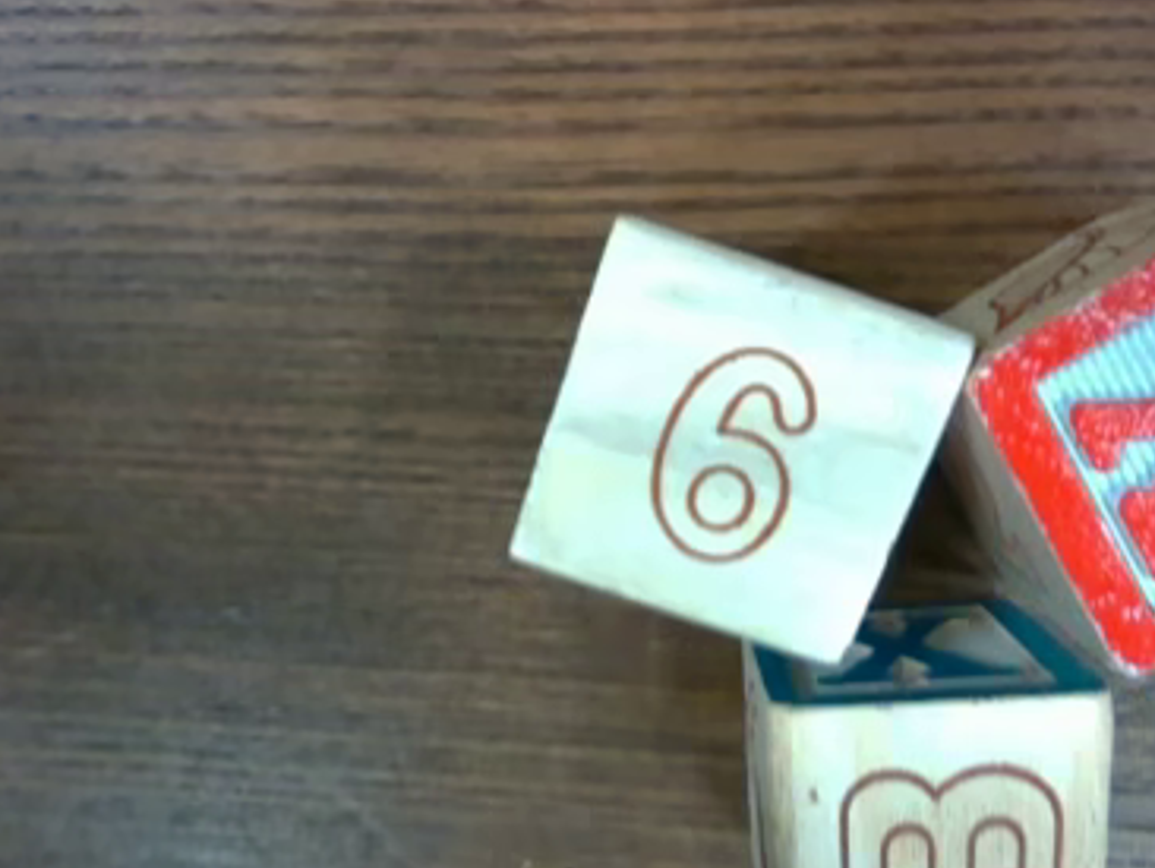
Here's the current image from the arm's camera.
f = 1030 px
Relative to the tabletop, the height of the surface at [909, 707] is 3.0 centimetres.
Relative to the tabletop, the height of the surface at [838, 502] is 3.0 centimetres.
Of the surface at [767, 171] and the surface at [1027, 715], the surface at [1027, 715] is higher.
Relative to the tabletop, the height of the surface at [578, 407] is 3.0 centimetres.
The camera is 11.4 centimetres above the tabletop.
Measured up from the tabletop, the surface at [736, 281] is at 3.0 centimetres.
